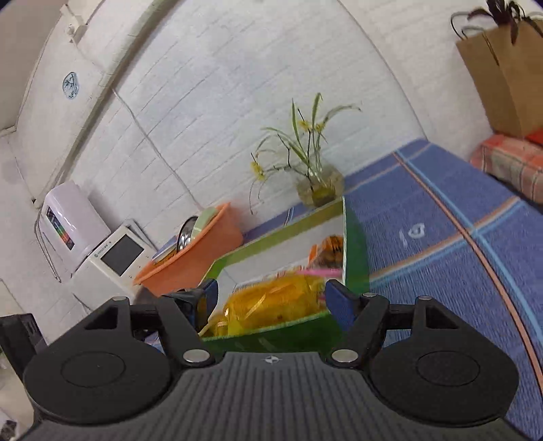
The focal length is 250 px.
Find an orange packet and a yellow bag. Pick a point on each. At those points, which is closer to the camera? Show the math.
Orange packet: pixel (328, 252), depth ~ 31.1 cm
Yellow bag: pixel (271, 302), depth ~ 21.8 cm
Comparison: 21.8 < 31.1
Closer: yellow bag
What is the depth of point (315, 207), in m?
0.55
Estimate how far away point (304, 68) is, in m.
0.51
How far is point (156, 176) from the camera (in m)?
0.73
